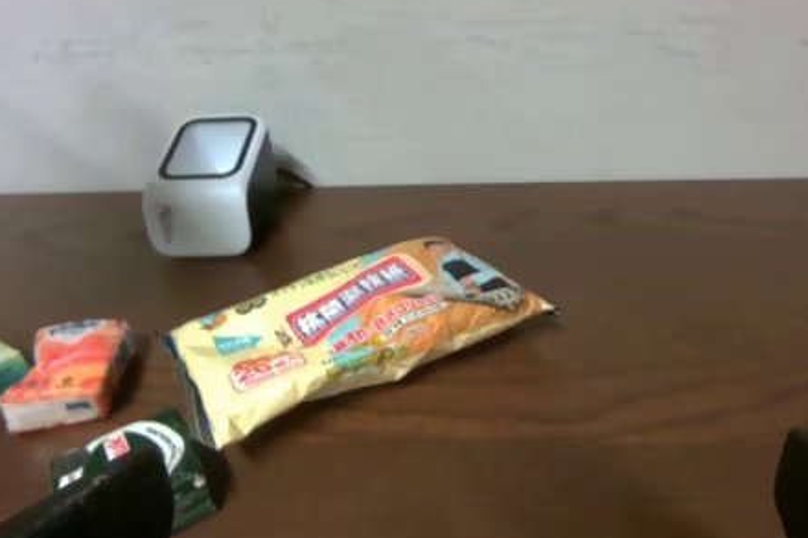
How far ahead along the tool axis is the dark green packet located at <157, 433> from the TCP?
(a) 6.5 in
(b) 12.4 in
(a)
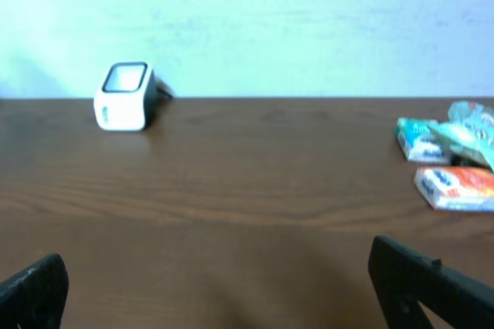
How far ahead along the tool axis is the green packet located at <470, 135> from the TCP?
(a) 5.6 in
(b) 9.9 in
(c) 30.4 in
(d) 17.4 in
(b)
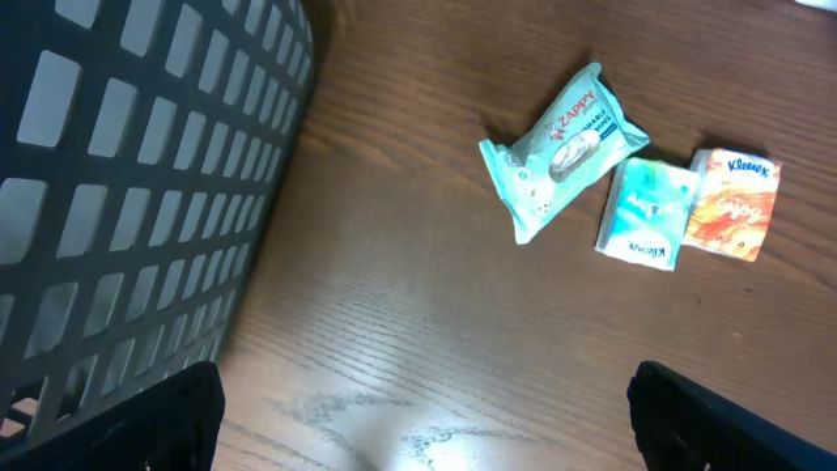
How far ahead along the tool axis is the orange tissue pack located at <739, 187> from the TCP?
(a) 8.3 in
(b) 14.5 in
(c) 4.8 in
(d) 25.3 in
(a)
